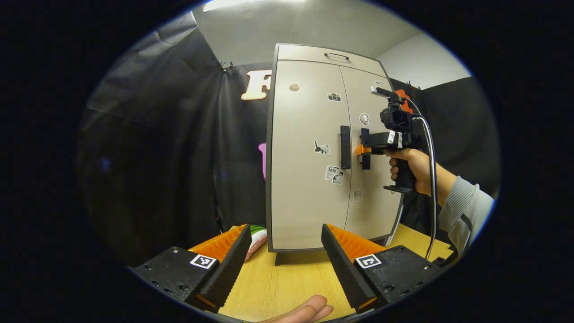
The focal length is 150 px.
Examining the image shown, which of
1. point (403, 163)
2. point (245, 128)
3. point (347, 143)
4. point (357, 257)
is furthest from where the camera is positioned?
point (245, 128)

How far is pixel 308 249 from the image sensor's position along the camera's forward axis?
1.391 feet

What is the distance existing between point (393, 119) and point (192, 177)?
0.843m

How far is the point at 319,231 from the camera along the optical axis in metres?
0.418

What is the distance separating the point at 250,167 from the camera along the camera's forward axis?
82.7 cm

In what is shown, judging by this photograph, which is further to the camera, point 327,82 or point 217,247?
point 327,82

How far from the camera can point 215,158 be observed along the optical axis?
82.1 centimetres

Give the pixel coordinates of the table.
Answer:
(287, 283)

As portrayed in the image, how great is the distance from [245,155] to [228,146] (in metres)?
0.123

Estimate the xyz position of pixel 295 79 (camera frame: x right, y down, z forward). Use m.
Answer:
(0.030, -0.324, 0.410)

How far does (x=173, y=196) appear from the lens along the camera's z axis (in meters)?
0.489

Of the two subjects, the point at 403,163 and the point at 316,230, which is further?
the point at 316,230

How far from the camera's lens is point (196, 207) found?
0.643 metres

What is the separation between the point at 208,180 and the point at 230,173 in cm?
14.9

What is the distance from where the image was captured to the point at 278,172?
1.342 feet

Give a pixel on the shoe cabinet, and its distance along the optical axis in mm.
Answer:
[329, 148], 411 mm

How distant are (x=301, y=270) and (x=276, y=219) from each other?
1.000ft

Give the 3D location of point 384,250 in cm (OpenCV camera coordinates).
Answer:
(6.9, 7.0, 6.5)

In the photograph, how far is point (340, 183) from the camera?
16.27 inches
